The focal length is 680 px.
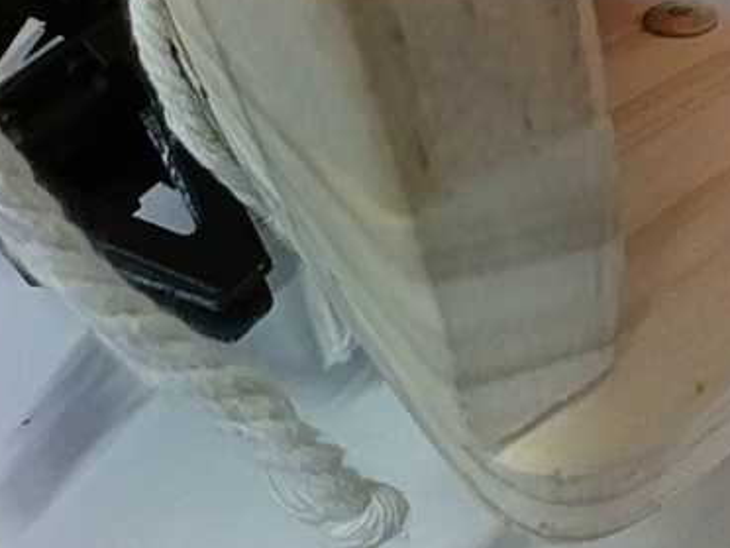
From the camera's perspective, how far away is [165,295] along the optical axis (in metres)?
0.144

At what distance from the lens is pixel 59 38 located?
15.7 cm

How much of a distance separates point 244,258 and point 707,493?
0.116 m

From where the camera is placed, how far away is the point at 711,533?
0.420ft

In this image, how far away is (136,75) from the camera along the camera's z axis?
0.512 feet

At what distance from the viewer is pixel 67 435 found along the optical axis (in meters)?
0.212

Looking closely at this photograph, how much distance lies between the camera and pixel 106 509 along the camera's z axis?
0.183m

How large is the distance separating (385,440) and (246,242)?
6.8 cm

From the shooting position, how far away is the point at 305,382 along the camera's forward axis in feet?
0.651

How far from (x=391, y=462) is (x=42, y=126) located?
12.1 cm

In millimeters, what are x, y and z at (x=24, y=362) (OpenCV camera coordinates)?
(-138, 36, 249)

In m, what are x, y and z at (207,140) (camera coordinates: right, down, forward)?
(-0.035, -0.029, 0.144)

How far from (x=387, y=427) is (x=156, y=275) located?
0.249 ft

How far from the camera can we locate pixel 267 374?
20.7 cm

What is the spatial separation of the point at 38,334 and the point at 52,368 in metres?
0.027

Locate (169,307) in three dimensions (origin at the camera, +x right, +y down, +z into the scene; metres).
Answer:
(-0.043, 0.008, 0.146)

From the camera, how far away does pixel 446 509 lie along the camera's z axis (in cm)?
15.5
